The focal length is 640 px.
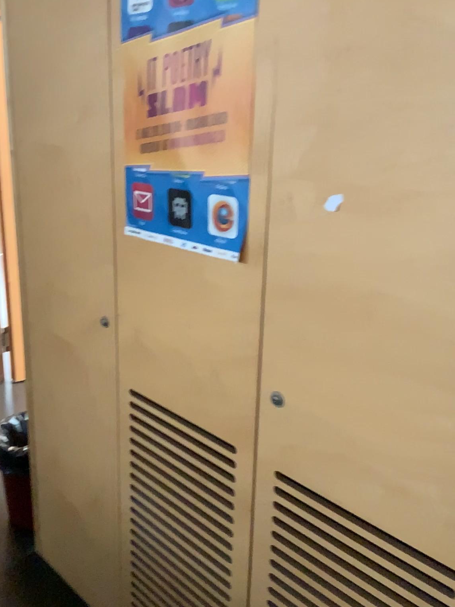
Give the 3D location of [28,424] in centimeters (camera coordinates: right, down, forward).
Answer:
(-71, 43, 224)

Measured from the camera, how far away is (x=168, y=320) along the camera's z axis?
1.53 m

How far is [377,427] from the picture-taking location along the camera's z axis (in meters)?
1.13

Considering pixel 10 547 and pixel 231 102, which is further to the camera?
pixel 10 547

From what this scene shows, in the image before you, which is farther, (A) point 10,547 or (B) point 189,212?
(A) point 10,547

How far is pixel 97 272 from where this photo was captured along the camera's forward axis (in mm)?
1712

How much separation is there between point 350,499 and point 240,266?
0.50 metres

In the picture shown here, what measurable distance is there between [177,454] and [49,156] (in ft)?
3.00

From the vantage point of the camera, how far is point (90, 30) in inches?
61.0

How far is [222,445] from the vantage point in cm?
147

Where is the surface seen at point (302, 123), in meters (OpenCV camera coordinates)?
(0.13, -0.32, 1.13)

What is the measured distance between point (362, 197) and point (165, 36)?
0.60m

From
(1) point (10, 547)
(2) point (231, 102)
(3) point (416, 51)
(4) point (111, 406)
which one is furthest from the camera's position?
(1) point (10, 547)

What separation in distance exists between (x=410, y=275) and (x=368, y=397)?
9.5 inches

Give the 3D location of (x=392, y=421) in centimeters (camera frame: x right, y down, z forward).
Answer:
(28, 20, 111)

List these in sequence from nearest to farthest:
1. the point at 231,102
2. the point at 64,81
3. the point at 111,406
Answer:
1. the point at 231,102
2. the point at 64,81
3. the point at 111,406

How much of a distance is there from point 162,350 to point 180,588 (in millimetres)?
675

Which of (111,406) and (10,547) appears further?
(10,547)

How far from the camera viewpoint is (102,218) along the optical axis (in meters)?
1.64

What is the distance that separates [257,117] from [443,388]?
595 mm

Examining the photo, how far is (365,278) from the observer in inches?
43.1

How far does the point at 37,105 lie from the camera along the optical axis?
5.91 ft

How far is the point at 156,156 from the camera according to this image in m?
1.45
